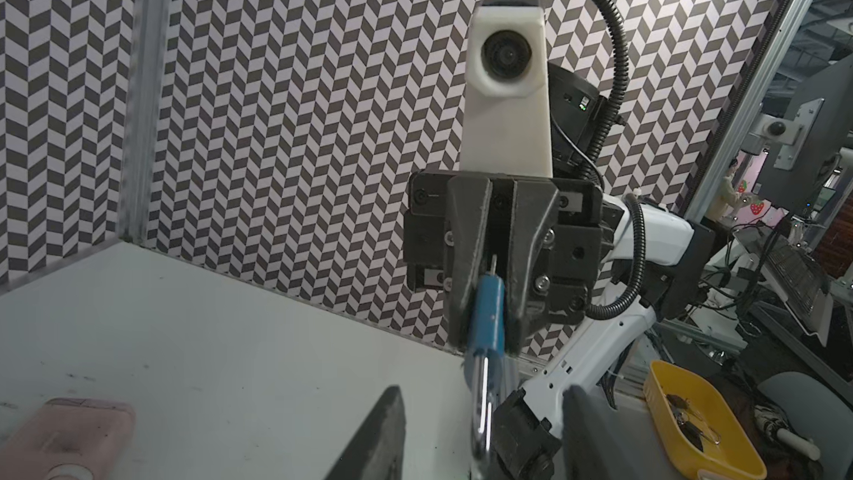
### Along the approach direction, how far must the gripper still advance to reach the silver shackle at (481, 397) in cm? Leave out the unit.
0.8

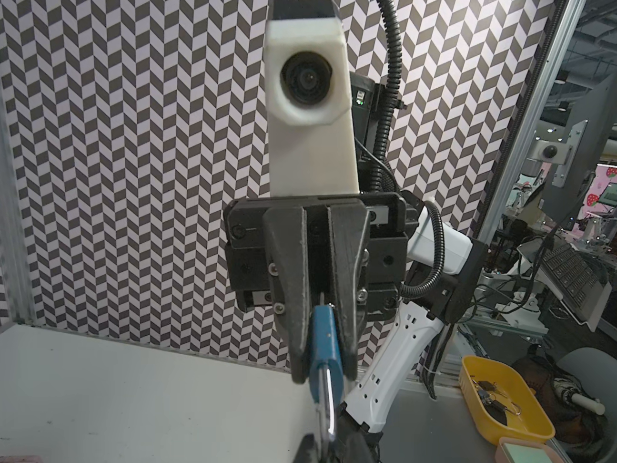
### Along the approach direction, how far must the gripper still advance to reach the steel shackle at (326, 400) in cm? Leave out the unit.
0.7

